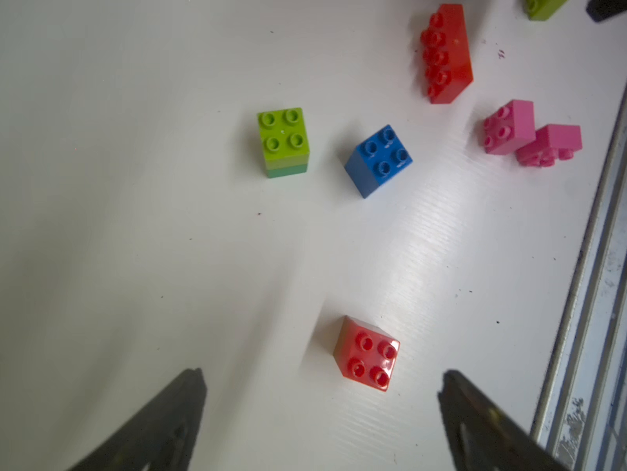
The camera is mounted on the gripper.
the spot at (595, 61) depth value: 25.8 cm
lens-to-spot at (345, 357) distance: 17.6 cm
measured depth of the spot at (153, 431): 7.0 cm
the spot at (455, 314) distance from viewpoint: 21.9 cm
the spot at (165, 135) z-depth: 21.0 cm
